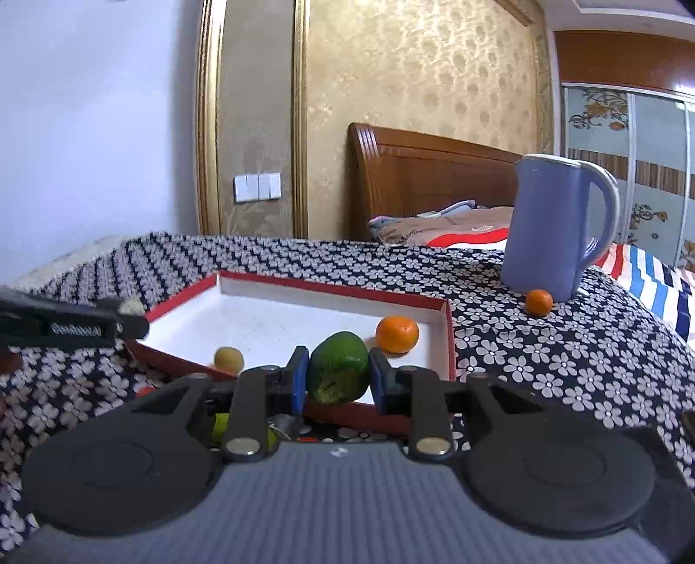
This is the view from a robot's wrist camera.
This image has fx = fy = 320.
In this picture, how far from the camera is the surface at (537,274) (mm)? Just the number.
457
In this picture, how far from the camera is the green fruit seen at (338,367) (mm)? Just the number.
124
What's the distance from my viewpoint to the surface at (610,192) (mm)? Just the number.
355
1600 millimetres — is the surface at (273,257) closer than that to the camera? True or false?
True.
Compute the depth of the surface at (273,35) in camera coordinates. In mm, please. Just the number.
961
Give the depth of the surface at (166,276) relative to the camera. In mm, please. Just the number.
540
